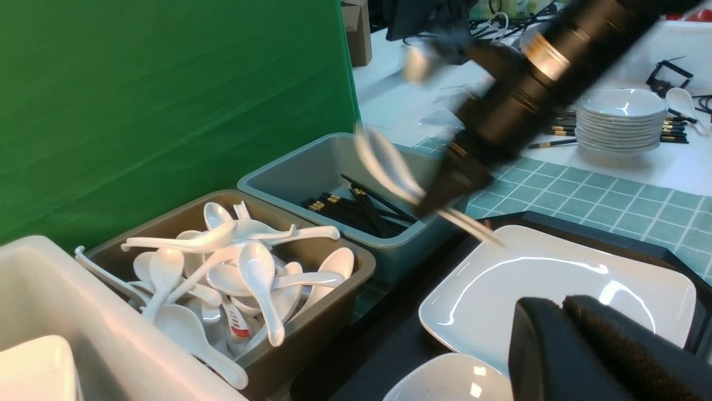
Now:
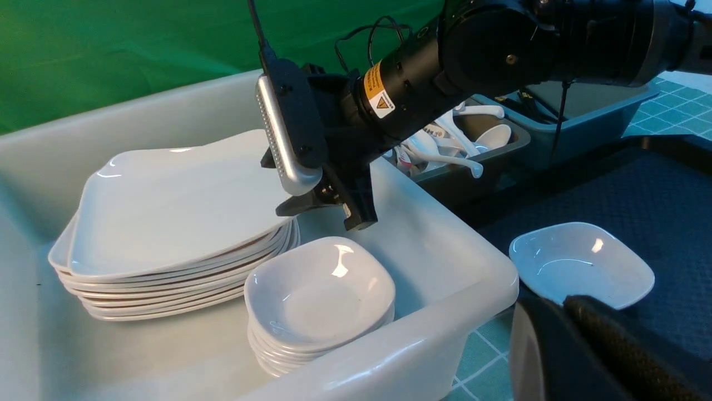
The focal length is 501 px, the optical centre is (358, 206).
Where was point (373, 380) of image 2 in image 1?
out of view
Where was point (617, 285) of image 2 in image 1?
out of view
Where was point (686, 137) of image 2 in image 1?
[522, 215]
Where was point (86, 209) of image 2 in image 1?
out of view
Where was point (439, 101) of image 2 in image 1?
moved
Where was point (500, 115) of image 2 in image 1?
[336, 235]
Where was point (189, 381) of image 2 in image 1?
out of view
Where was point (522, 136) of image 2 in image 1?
[365, 260]
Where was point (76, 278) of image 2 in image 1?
out of view
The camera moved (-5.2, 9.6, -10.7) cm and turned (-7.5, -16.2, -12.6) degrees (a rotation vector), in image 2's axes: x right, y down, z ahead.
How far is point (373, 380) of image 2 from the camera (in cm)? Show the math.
In image 1: out of view, so can't triangulate
Depth: about 31.2 cm
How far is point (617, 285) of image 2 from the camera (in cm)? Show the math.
In image 1: out of view, so can't triangulate
Depth: about 52.7 cm
